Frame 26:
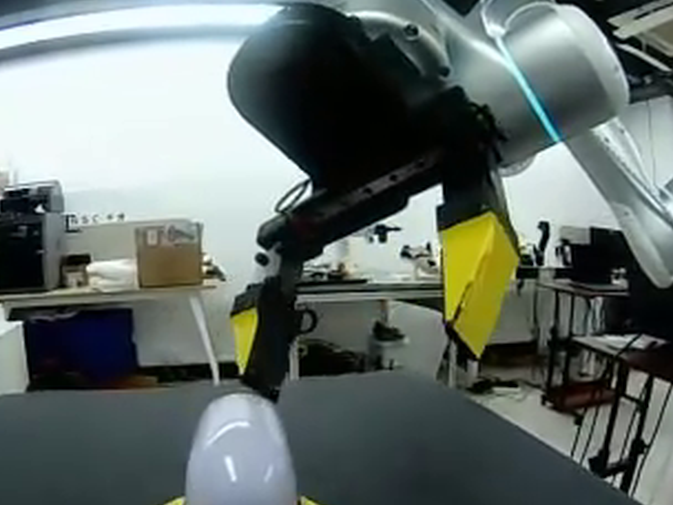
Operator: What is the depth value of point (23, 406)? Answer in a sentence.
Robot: Its depth is about 0.5 m.
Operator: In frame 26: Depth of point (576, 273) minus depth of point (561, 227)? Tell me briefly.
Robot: Just about -1.1 m.
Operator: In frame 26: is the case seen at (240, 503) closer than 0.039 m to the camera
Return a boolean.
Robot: False
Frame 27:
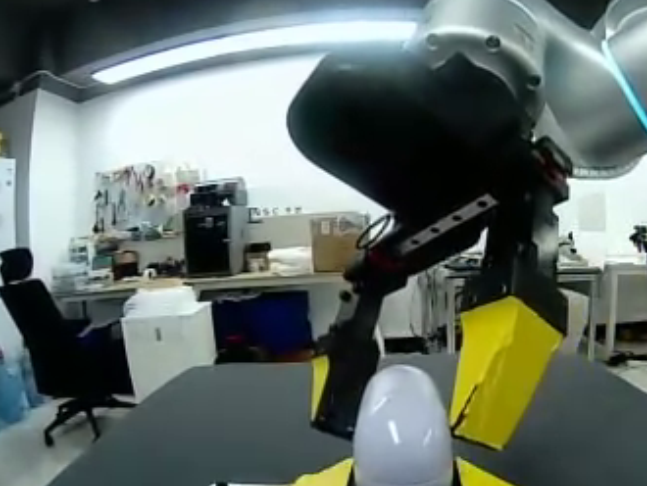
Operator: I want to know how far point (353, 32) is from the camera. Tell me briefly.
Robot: 2.7 m, roughly.
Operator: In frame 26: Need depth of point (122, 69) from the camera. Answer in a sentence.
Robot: It's 2.9 m away.
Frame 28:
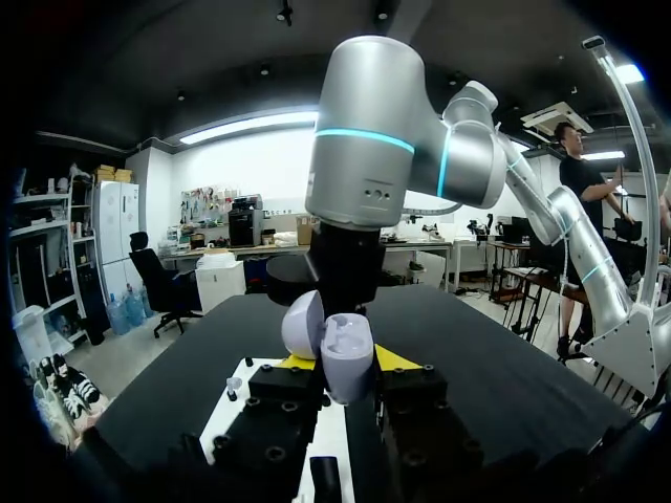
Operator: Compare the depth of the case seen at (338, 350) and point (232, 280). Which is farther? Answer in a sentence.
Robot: It would be point (232, 280).
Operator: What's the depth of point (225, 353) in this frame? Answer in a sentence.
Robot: Point (225, 353) sits about 0.3 m away.
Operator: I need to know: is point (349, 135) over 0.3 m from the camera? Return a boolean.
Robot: False
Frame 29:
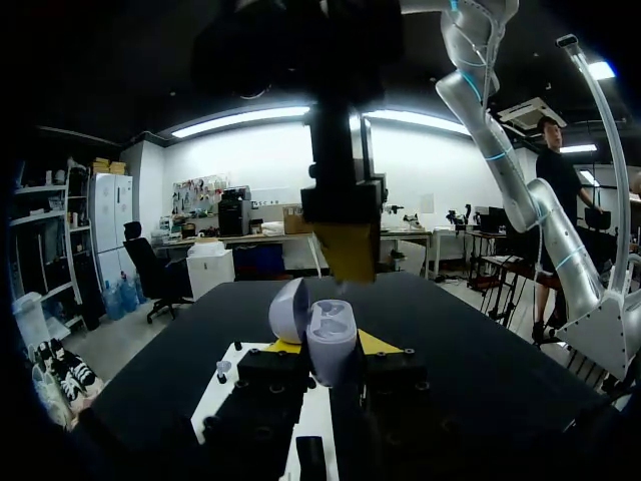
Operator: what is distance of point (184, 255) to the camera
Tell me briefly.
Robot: Approximately 2.7 m.
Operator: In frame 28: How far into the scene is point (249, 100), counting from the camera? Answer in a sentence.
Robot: Its depth is about 2.2 m.
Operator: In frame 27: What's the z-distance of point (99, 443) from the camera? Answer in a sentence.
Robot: The depth is 0.4 m.
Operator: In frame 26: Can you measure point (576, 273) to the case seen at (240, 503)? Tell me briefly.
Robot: Somewhere around 2.9 m.
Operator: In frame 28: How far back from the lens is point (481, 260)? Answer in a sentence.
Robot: The camera is 3.2 m from point (481, 260).
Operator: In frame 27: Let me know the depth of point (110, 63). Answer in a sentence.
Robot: It's roughly 2.8 m from the lens.
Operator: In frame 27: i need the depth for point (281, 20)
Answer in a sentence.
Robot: It's about 2.7 m away.
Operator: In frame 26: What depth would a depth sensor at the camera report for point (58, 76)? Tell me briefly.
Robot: 2.7 m, roughly.
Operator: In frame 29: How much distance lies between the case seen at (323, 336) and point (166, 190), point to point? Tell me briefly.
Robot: ~4.2 m
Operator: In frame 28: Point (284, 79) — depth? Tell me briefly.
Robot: Around 2.0 m.
